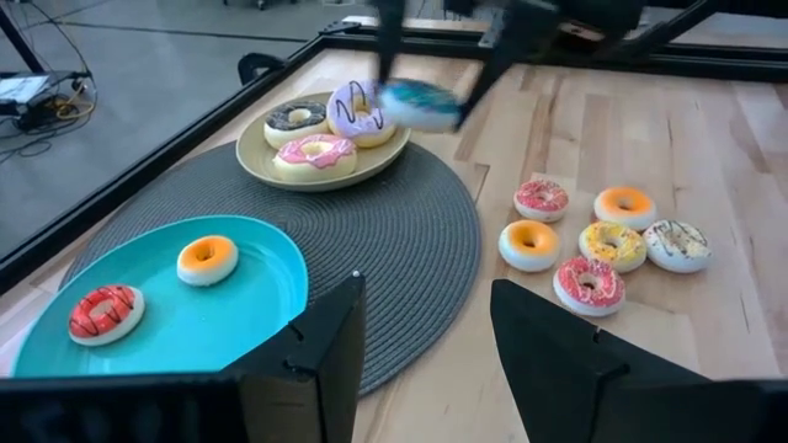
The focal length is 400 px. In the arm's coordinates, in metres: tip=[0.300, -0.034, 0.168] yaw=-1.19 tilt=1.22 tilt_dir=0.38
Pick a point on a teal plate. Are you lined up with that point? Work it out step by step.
Teal plate: at (265, 289)
Spot straight below the gripper: below the picture
Offset right in the picture ~ -0.118 m
Offset up in the picture ~ 0.140 m
Picture right, in the arm's axes = (cos(yaw), sin(yaw)) = (cos(-1.19), sin(-1.19)) = (0.372, -0.928)
Picture up, in the arm's axes = (-sin(yaw), cos(yaw)) = (0.928, 0.372)
Move = offset right * picture right + offset up * picture up = -0.118 * (0.372, -0.928) + 0.140 * (0.928, 0.372) = (0.086, 0.162) m
New position = tip + move = (0.300, -0.034) + (0.086, 0.162) = (0.386, 0.128) m
Distance to move = sqrt(0.086**2 + 0.162**2) = 0.183 m
Lined up (within 0.02 m)? 0.183 >= 0.02, so no
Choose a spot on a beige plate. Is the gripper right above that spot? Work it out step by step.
Beige plate: at (265, 166)
Spot straight below the gripper: below the picture
Offset right in the picture ~ -0.157 m
Offset up in the picture ~ 0.304 m
Picture right, in the arm's axes = (cos(yaw), sin(yaw)) = (cos(-1.19), sin(-1.19)) = (0.372, -0.928)
Picture up, in the arm's axes = (-sin(yaw), cos(yaw)) = (0.928, 0.372)
Move = offset right * picture right + offset up * picture up = -0.157 * (0.372, -0.928) + 0.304 * (0.928, 0.372) = (0.224, 0.259) m
New position = tip + move = (0.300, -0.034) + (0.224, 0.259) = (0.524, 0.225) m
Distance to move = sqrt(0.224**2 + 0.259**2) = 0.342 m
Lined up (within 0.02 m)? 0.342 >= 0.02, so no
